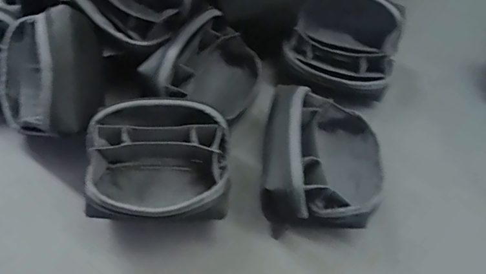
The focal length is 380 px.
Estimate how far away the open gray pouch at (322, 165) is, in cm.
47.8
